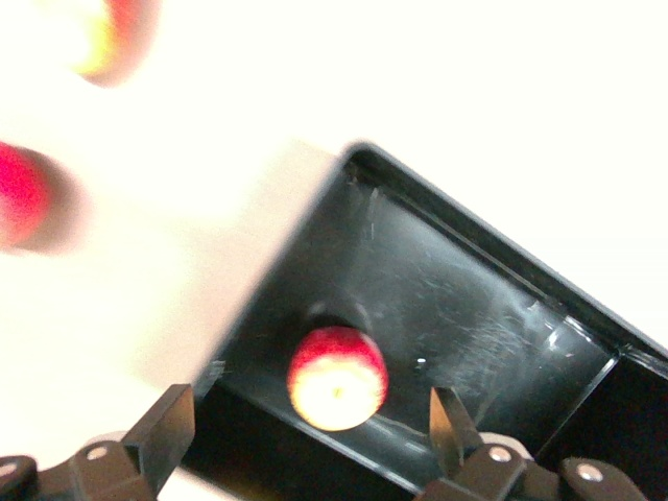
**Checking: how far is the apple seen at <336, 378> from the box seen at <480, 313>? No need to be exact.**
roughly 14 cm

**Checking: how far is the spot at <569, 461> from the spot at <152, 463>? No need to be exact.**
roughly 12 cm

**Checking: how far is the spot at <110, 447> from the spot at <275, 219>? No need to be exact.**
roughly 24 cm

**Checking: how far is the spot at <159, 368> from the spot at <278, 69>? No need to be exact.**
roughly 27 cm

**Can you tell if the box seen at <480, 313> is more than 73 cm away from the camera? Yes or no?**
no

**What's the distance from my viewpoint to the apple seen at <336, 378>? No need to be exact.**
roughly 29 cm

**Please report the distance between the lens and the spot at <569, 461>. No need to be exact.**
roughly 10 cm

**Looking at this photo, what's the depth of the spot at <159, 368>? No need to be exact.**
roughly 36 cm

